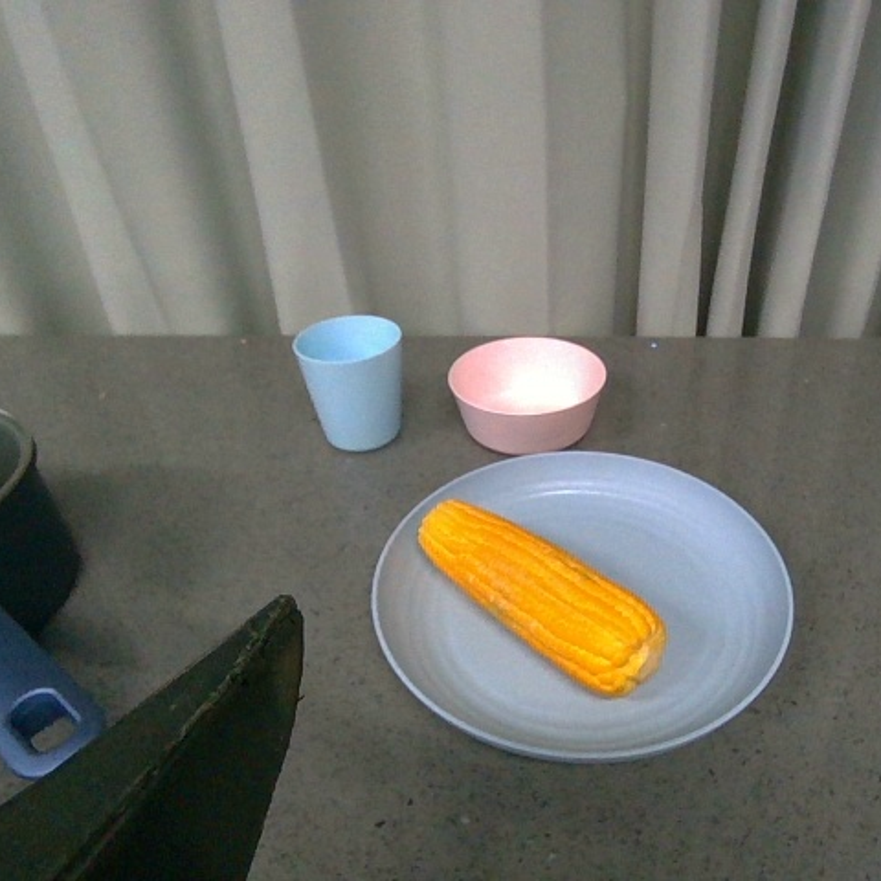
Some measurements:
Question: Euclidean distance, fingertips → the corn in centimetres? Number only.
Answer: 26.6

